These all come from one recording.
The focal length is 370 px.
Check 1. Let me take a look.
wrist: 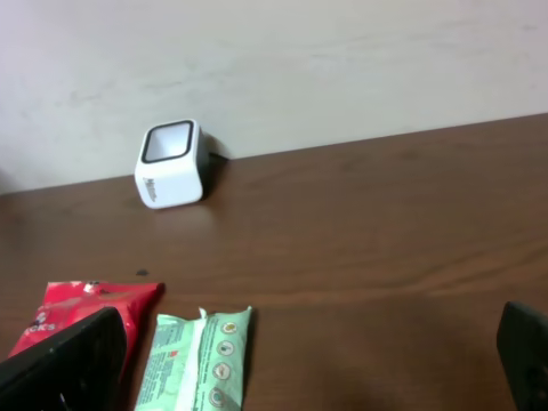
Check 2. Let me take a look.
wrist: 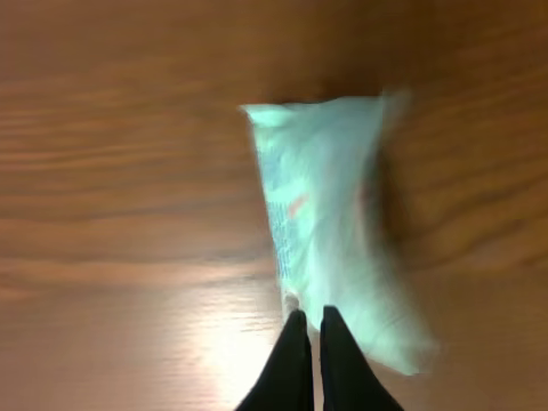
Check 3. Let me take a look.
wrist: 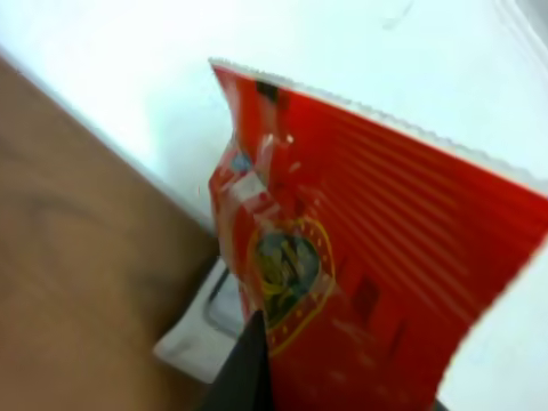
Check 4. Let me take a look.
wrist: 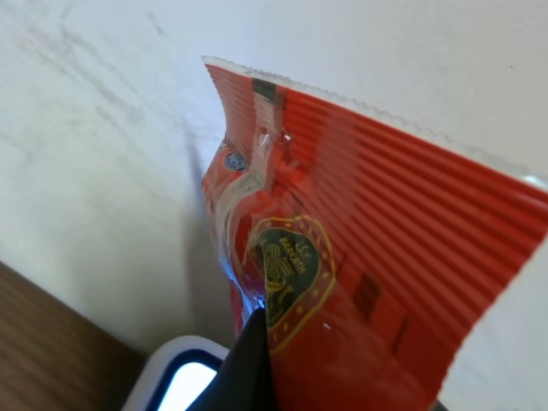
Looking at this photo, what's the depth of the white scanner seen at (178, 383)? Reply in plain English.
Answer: 17.7 cm or so.
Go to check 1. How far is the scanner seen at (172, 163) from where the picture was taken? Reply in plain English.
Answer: About 51.3 cm from the camera.
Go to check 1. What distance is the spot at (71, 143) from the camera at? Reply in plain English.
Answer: Somewhere near 66.4 cm.
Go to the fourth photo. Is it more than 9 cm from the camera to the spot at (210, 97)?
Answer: yes
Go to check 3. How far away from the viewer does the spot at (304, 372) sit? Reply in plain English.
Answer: Approximately 6.6 cm.
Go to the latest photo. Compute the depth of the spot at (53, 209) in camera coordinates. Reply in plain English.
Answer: Looks like 21.5 cm.
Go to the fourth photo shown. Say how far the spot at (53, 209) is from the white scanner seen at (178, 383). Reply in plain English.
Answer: It's about 11.8 cm.
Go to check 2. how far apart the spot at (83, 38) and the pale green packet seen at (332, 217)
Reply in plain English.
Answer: Just about 16.6 cm.
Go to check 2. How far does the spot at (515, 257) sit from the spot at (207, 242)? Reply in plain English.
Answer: ~17.5 cm
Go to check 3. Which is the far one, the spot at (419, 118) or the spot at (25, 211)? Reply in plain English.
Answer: Probably the spot at (25, 211).
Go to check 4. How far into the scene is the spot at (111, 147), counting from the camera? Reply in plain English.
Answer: Around 19.1 cm.
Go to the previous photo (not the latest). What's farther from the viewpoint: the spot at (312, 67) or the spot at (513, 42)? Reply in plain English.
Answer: The spot at (312, 67) is the farther one.
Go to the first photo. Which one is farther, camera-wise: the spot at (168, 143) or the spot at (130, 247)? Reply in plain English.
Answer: The spot at (168, 143), it's more distant.
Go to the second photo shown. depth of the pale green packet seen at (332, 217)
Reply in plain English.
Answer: The pale green packet seen at (332, 217) sits about 20.2 cm away.
